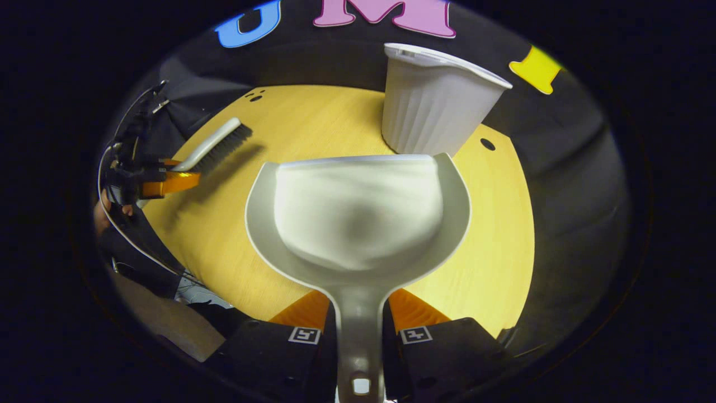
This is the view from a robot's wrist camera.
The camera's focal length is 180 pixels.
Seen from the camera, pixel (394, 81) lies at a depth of 20.2 centimetres.
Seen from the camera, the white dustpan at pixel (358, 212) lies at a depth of 17.5 centimetres.
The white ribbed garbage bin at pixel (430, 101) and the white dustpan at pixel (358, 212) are 19.6 centimetres apart.
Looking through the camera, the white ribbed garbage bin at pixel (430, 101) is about 18.8 centimetres away.
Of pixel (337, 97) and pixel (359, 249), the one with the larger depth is pixel (337, 97).
